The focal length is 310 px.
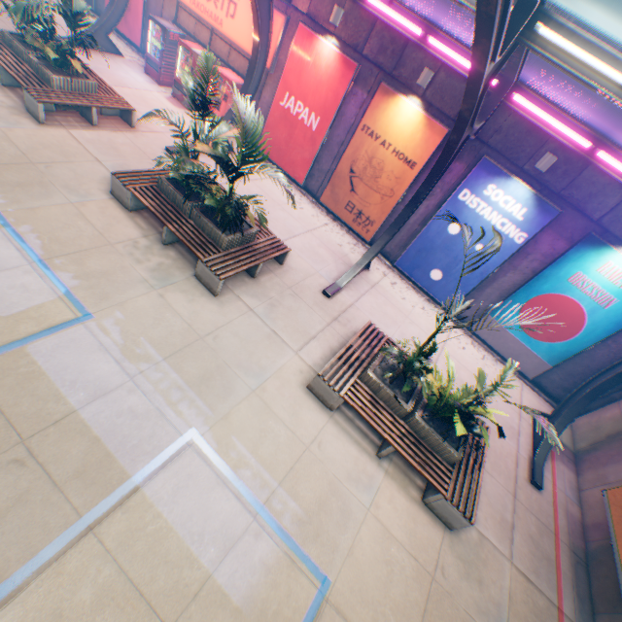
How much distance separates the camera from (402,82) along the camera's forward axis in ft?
31.1

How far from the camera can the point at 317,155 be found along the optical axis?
11797mm

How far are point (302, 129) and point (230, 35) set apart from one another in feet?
14.3

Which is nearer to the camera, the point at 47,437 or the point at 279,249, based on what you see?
the point at 47,437

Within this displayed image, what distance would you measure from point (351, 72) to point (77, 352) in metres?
11.0

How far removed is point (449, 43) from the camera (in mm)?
7828

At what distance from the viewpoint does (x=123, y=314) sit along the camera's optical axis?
5945 millimetres

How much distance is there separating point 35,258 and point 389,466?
26.3ft

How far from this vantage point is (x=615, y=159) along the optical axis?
7078mm

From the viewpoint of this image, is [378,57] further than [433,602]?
Yes

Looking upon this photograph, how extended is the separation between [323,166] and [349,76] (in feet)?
9.50

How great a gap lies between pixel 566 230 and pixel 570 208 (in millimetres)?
611

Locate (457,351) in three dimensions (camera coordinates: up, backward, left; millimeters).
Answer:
(-1344, -10367, -4876)

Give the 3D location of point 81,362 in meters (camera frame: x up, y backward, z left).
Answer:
(-0.83, -5.08, 3.76)

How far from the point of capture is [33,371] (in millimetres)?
4707

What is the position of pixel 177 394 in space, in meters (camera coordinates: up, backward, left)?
(-1.45, -5.44, 2.34)

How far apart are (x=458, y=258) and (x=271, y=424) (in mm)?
8342

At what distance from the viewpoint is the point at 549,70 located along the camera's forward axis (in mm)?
7766

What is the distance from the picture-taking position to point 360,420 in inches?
268

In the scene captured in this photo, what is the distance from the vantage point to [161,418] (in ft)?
16.7

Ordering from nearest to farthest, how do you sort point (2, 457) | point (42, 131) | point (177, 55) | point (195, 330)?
point (2, 457)
point (195, 330)
point (42, 131)
point (177, 55)

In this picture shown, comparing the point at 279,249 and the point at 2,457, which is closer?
the point at 2,457

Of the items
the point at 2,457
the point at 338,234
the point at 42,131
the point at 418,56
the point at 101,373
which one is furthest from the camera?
the point at 338,234
